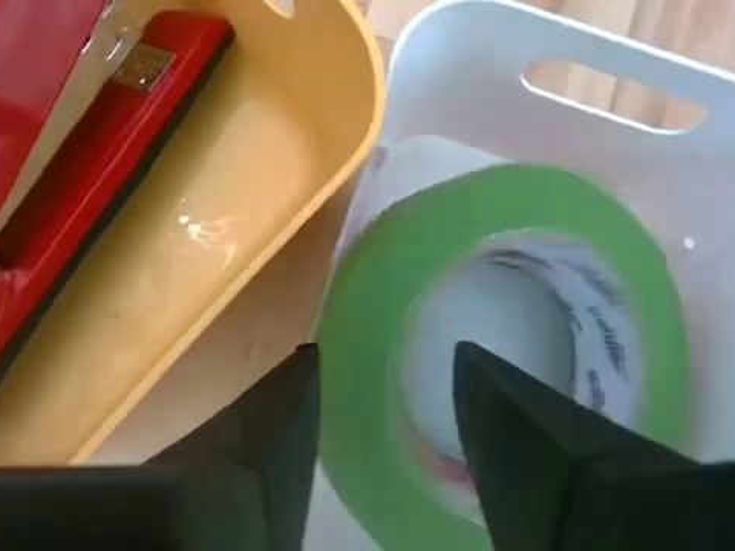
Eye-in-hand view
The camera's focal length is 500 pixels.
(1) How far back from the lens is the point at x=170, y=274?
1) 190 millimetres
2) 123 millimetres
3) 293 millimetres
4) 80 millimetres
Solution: 1) 190 millimetres
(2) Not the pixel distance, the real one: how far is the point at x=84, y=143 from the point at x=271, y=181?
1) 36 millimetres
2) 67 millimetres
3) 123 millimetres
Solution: 2) 67 millimetres
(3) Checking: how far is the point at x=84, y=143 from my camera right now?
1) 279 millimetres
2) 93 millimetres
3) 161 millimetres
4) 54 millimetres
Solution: 3) 161 millimetres
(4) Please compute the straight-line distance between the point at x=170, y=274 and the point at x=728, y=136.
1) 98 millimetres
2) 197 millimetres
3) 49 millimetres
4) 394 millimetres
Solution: 2) 197 millimetres
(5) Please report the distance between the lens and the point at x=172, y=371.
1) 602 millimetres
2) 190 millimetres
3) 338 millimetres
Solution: 2) 190 millimetres
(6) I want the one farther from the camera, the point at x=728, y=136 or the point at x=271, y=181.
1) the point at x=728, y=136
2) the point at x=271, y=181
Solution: 2) the point at x=271, y=181
